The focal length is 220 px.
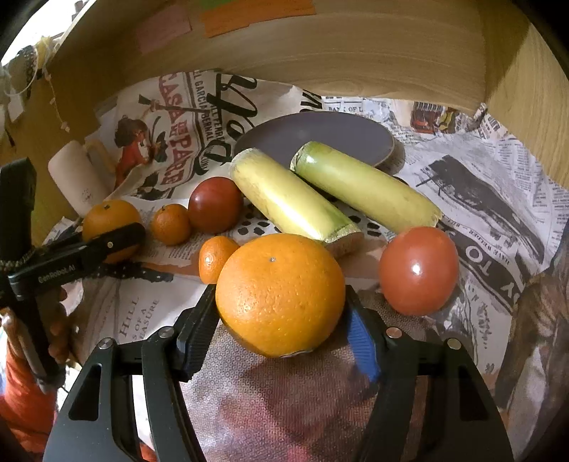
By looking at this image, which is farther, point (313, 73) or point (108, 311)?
point (313, 73)

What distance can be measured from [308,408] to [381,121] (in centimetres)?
39.7

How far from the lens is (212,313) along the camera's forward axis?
9.3cm

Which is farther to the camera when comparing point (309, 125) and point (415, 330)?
point (309, 125)

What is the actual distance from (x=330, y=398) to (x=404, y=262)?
73mm

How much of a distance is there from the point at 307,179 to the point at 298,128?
176 mm

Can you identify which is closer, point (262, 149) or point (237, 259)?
point (237, 259)

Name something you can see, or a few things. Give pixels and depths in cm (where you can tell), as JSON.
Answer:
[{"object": "dark red tomato", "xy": [215, 204], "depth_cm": 16.3}, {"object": "brighter tomato", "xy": [418, 269], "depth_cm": 8.4}, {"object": "dark round plate", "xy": [316, 137]}]

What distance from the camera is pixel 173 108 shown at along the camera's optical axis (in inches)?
11.37

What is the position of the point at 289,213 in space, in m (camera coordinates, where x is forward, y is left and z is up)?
(0.135, -0.006, 0.013)

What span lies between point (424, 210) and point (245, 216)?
0.468ft

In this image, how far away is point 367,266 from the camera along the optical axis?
0.13 metres

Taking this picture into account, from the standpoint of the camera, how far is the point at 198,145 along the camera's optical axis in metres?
0.33

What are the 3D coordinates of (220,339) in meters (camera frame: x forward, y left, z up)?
(0.114, 0.034, -0.060)

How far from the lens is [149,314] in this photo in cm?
12.8

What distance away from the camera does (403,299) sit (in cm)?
8.9

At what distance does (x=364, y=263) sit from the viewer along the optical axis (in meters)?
0.13

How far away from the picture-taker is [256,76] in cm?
33.1
